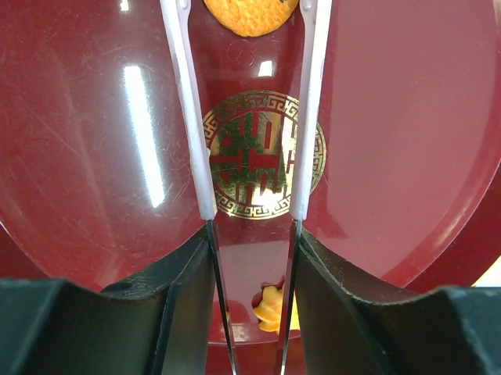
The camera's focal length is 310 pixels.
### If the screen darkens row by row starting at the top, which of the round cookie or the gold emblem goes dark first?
the round cookie

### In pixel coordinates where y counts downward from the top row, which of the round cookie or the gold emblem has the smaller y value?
the round cookie

